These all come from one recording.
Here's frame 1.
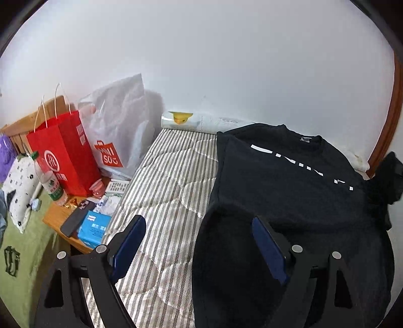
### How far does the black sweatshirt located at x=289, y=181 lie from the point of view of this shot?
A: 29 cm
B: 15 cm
A: 29 cm

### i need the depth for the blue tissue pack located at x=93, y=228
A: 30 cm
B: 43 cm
A: 30 cm

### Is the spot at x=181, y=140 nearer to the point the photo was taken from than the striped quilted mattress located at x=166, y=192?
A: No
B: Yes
A: No

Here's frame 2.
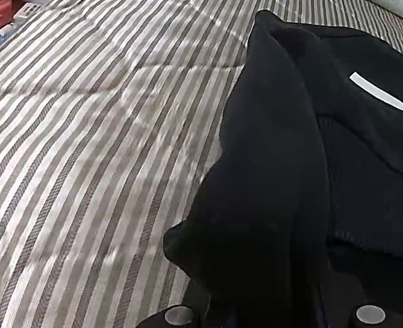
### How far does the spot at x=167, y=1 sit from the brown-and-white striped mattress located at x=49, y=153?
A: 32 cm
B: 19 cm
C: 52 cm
B: 19 cm

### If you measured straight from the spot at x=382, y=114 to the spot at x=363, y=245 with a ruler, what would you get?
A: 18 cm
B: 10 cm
B: 10 cm

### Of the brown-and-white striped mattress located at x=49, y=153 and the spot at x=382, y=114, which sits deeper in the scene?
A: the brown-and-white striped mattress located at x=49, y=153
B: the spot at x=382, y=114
B: the spot at x=382, y=114

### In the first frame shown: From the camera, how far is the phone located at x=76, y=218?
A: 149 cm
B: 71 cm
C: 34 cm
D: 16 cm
C: 34 cm

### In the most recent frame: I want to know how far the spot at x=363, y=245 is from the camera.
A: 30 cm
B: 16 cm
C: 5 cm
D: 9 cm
B: 16 cm

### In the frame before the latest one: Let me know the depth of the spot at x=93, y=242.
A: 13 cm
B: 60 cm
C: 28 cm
C: 28 cm

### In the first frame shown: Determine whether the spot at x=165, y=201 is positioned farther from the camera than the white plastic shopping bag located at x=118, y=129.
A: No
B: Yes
A: No

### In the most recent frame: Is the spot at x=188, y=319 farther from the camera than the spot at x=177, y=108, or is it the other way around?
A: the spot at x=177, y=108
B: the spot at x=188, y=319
A: the spot at x=177, y=108

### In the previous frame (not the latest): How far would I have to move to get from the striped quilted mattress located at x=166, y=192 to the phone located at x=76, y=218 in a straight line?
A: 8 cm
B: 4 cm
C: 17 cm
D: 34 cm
D: 34 cm

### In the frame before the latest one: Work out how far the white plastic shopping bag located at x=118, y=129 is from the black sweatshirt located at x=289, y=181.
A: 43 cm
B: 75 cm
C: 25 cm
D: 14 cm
A: 43 cm

